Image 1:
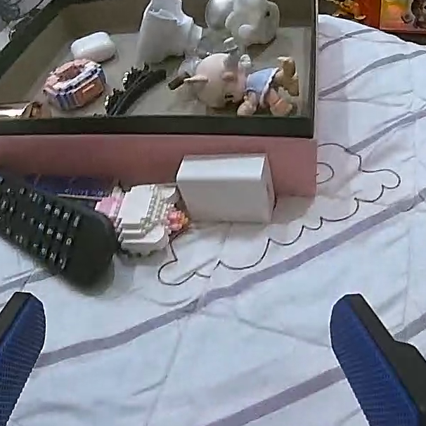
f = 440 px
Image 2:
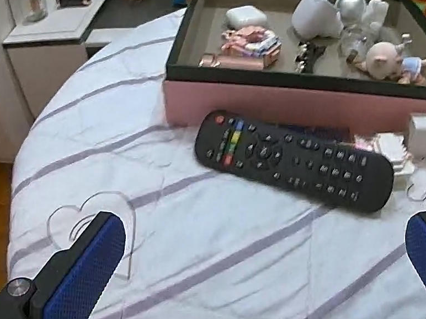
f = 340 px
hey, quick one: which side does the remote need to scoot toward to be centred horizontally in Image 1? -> right
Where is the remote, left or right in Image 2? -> right
